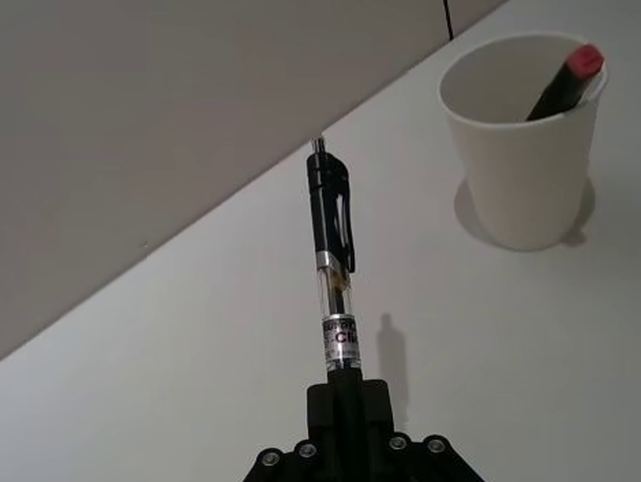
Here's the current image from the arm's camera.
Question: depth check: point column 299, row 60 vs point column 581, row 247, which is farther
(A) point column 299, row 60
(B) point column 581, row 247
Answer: A

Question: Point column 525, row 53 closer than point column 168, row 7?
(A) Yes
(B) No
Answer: A

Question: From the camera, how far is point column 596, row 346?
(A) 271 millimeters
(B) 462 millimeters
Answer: A

